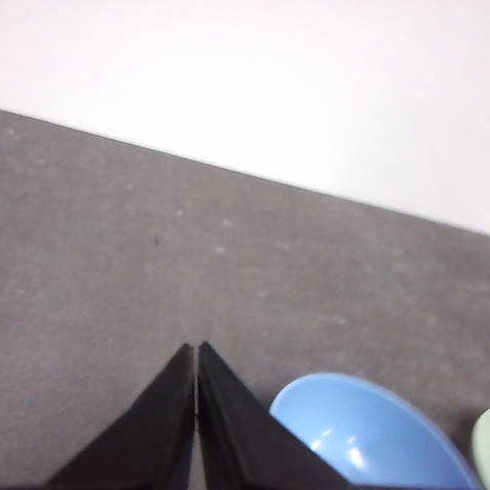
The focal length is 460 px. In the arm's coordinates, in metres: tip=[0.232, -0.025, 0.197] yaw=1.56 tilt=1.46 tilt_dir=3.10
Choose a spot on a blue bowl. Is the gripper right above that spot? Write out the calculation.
Blue bowl: at (368, 434)
Going straight down, the gripper lands: below the picture
Gap right in the picture ≈ 0.168 m
Gap up in the picture ≈ 0.139 m
Picture right, in the arm's axes = (cos(yaw), sin(yaw)) = (cos(1.56), sin(1.56)) = (0.011, 1.000)
Picture up, in the arm's axes = (-sin(yaw), cos(yaw)) = (-1.000, 0.011)
Move = gap right * picture right + gap up * picture up = 0.168 * (0.011, 1.000) + 0.139 * (-1.000, 0.011) = (-0.137, 0.170) m
Goal = tip + move = (0.232, -0.025) + (-0.137, 0.170) = (0.095, 0.145) m
Distance to move = sqrt((-0.137)^2 + 0.170^2) = 0.218 m
Lined up (within 0.02 m)? 0.218 >= 0.02, so no
